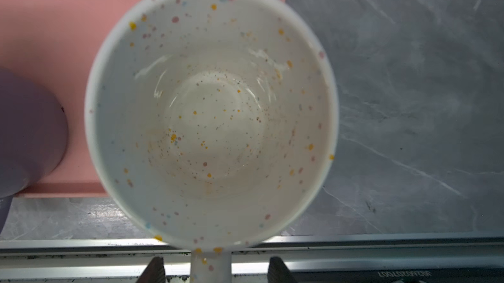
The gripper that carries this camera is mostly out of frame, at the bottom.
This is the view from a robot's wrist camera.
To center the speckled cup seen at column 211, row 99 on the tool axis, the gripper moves 0.4 centimeters left and 4.4 centimeters up.
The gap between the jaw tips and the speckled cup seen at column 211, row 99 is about 10.6 centimeters.
